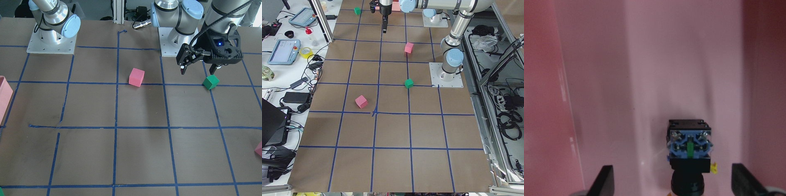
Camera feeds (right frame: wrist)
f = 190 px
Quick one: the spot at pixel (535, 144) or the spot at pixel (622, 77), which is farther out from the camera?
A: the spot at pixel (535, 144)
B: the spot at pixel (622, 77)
B
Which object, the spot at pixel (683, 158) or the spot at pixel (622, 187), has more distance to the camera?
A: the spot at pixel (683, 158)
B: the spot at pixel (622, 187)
B
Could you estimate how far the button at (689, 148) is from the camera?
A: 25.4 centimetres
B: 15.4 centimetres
B
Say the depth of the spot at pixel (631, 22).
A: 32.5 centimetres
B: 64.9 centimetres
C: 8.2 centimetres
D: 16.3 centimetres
D
